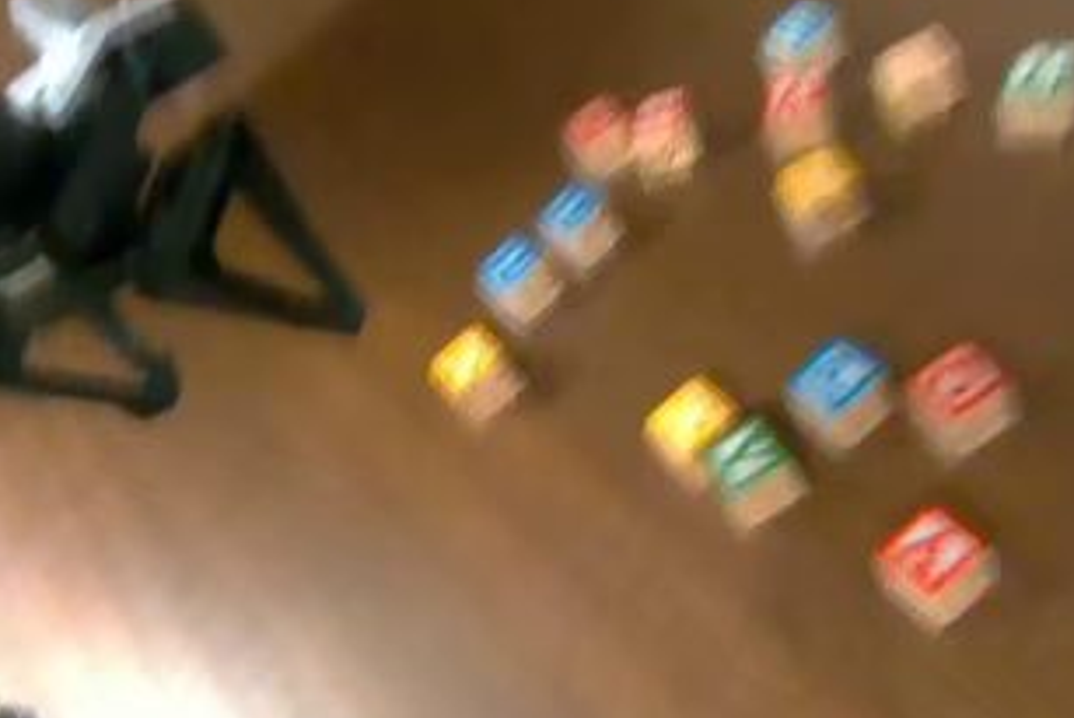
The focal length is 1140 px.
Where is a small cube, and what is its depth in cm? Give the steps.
Position in the image: (837, 387)
Edge pixels: (807, 361), (874, 428)
Apparent span = sqrt((874 - 807)^2 + (428 - 361)^2) = 95 px
Actual span ≈ 4.2 cm
Depth = focal length * actual span / apparent span = 1140 * 4.2 / 95 = 50.4 cm
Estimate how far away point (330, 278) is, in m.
0.38
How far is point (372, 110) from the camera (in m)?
0.82
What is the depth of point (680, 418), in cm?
51.9
